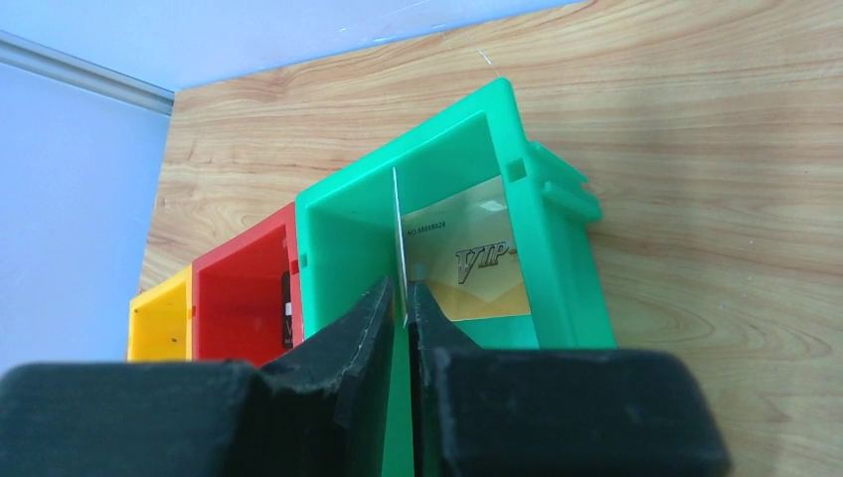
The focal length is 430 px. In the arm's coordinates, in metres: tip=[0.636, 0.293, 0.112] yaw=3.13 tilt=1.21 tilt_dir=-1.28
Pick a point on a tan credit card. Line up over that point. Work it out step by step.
Tan credit card: pixel (460, 250)
Where the gripper would land: (486, 298)
Error right in the image ≈ -0.011 m
Error up in the image ≈ 0.023 m
Image right, in the arm's axes = (cos(yaw), sin(yaw)) = (cos(3.13), sin(3.13)) = (-1.000, 0.012)
Image up, in the arm's axes = (-sin(yaw), cos(yaw)) = (-0.012, -1.000)
Move = error right × image right + error up × image up = -0.011 × (-1.000, 0.012) + 0.023 × (-0.012, -1.000) = (0.011, -0.023) m
New position = tip + move = (0.636, 0.293) + (0.011, -0.023) = (0.647, 0.270) m
Distance to move = √(0.011² + (-0.023)²) = 0.025 m
Lined up to begin with (within 0.02 m)? 0.025 ≥ 0.02, so no
